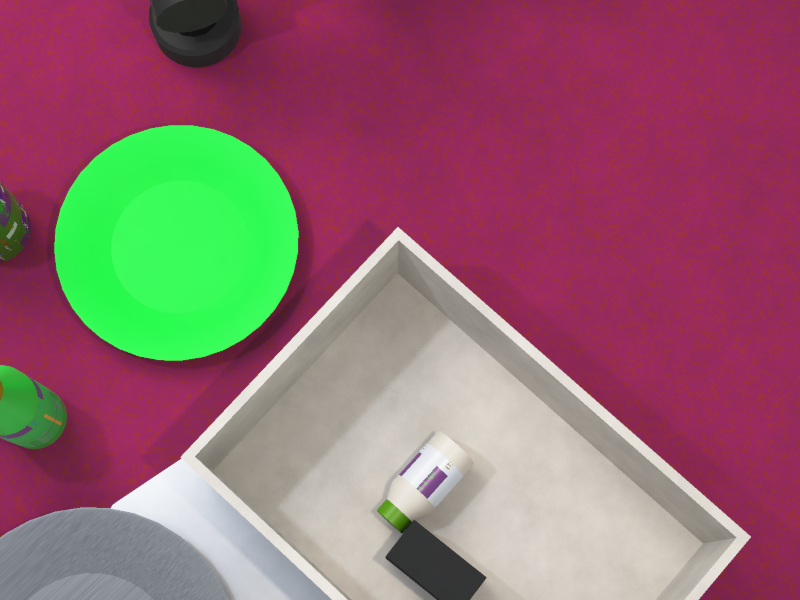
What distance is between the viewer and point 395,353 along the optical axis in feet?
3.989

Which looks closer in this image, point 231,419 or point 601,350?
point 231,419

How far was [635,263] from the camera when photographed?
1241mm

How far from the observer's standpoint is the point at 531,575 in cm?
117.4

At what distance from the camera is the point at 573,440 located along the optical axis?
1.200m

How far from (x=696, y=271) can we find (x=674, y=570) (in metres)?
0.273

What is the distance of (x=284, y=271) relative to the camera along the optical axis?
121.4 cm

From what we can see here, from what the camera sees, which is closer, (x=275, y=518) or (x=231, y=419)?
(x=231, y=419)

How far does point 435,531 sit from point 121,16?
57.4 cm

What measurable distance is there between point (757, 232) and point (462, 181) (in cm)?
27.9

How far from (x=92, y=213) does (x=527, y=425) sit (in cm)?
44.3

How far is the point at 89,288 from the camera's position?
3.990 ft

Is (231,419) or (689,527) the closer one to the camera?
(231,419)

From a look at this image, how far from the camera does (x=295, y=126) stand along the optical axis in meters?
1.267

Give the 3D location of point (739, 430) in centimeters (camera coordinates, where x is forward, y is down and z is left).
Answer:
(120.8, 11.8, -30.6)

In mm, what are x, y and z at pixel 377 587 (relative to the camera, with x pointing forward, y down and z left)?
(1170, 251, 20)

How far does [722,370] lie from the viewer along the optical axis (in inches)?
48.01
